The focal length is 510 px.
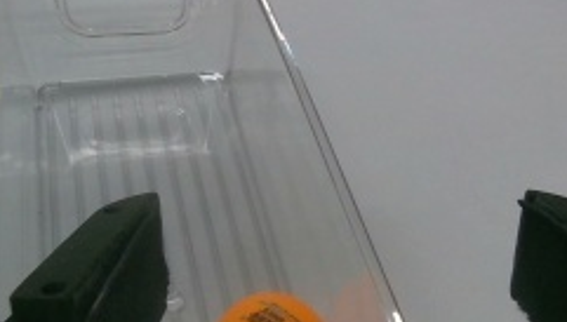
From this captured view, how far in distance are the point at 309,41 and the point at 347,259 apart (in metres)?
0.14

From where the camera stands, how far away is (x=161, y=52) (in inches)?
10.12

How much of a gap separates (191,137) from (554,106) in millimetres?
215

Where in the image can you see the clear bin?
[12, 88]

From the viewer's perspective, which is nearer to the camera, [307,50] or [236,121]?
[236,121]

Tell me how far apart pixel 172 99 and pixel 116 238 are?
0.19m

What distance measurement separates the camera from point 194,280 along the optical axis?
0.20m

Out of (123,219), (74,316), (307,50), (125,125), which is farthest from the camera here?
(307,50)

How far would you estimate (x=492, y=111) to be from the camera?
11.54 inches

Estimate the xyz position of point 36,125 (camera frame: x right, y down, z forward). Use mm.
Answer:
(-113, -16, 235)

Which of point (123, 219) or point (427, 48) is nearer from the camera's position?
point (123, 219)

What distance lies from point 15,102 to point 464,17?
27.7 cm

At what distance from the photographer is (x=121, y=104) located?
0.824ft

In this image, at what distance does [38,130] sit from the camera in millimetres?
234

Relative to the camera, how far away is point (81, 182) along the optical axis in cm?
22.2

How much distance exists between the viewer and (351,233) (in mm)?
227

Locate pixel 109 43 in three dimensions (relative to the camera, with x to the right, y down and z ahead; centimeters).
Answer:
(-8.2, -5.5, 24.4)

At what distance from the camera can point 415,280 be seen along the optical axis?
0.22m
